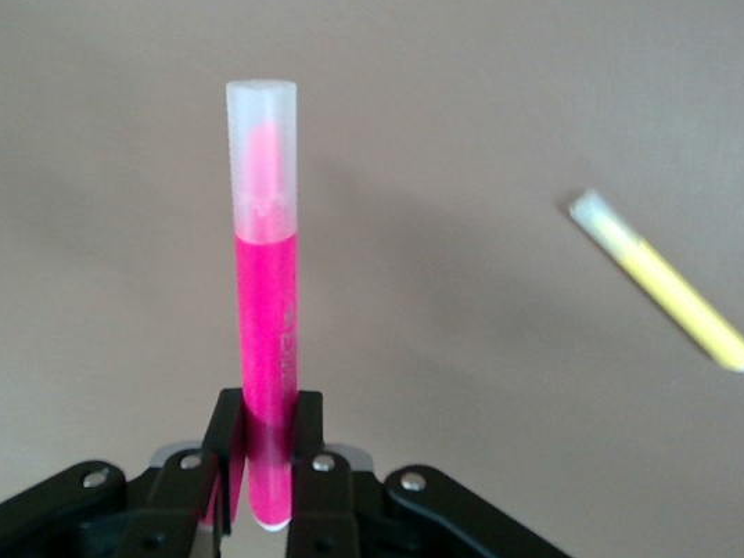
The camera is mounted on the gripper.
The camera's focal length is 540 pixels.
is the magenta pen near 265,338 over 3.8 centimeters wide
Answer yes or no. no
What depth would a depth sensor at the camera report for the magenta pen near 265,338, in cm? I'd say 13.6 centimeters.
